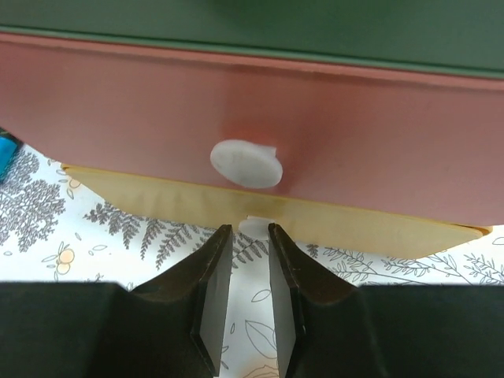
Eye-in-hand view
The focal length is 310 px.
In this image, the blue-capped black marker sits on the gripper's left.
